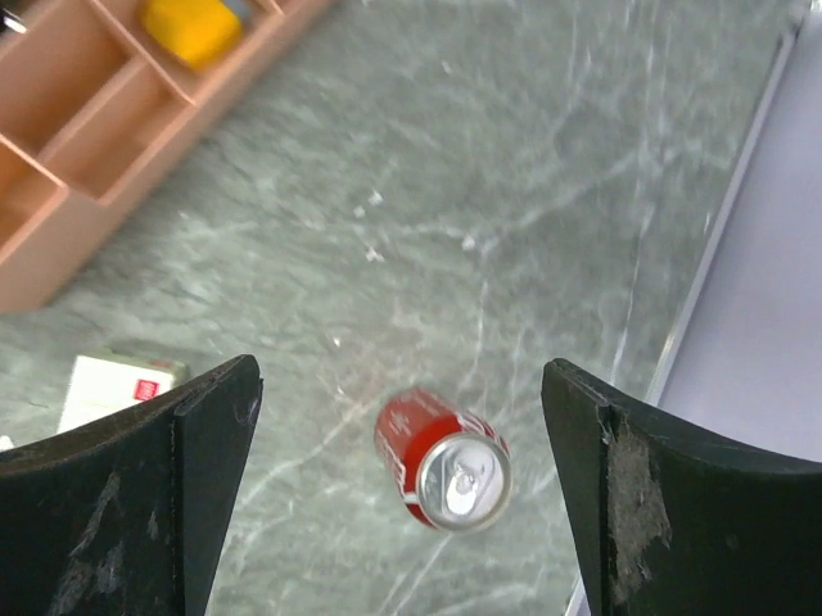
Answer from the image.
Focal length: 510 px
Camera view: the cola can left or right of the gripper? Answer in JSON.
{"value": "right"}
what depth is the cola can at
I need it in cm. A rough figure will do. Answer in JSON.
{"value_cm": 26}
